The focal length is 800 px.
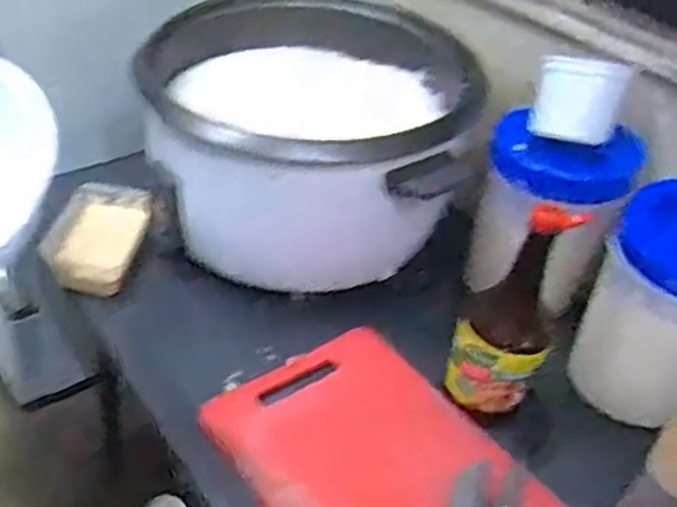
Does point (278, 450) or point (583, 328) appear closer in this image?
point (278, 450)

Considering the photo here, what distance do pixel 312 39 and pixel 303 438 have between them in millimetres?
682

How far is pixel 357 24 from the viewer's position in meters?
1.241

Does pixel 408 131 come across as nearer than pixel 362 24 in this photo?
Yes

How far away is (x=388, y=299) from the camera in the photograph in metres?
1.084

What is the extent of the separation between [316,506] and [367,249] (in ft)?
1.140

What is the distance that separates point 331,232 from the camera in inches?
39.73

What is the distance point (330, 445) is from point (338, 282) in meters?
0.248

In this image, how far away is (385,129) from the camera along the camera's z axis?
909mm

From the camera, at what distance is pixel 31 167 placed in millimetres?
687

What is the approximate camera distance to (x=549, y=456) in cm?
107.2

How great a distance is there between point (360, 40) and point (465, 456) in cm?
65.3

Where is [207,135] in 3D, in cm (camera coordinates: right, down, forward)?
(-15.8, -14.2, 94.5)

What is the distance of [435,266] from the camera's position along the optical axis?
1.090 metres

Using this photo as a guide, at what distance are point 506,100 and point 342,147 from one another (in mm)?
393

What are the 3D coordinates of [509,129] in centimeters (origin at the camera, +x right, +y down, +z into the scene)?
(20.9, -15.6, 107.6)

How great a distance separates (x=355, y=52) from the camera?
49.83 inches

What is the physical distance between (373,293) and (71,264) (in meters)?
0.407

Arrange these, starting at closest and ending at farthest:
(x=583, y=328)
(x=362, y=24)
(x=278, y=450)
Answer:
1. (x=278, y=450)
2. (x=583, y=328)
3. (x=362, y=24)

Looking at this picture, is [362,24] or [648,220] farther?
[362,24]

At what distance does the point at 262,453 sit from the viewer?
865 mm

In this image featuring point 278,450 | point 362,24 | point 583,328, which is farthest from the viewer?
point 362,24

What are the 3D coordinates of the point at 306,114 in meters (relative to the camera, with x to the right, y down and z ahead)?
(-0.042, -0.167, 0.972)
